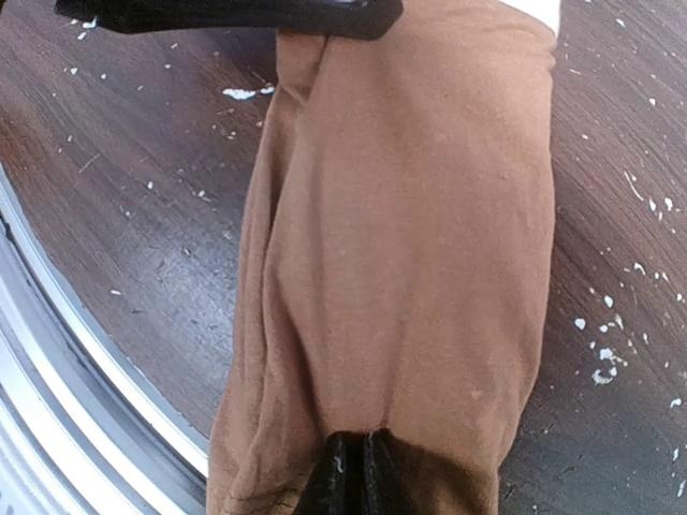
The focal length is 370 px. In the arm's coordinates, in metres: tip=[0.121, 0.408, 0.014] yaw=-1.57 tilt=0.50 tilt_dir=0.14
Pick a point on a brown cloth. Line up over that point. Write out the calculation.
Brown cloth: at (399, 222)
Spot straight below the gripper: (354, 450)
Gap right in the image ≈ 0.013 m
Gap up in the image ≈ 0.063 m
Image right, in the arm's axes = (cos(yaw), sin(yaw)) = (cos(-1.57), sin(-1.57)) = (0.001, -1.000)
Image up, in the arm's axes = (-sin(yaw), cos(yaw)) = (1.000, 0.001)
Move = gap right × image right + gap up × image up = 0.013 × (0.001, -1.000) + 0.063 × (1.000, 0.001) = (0.063, -0.013) m
New position = tip + move = (0.121, 0.408) + (0.063, -0.013) = (0.184, 0.395) m
Distance to move = √(0.063² + (-0.013)²) = 0.064 m
Lined up before the move (within 0.02 m)? 0.064 ≥ 0.02, so no
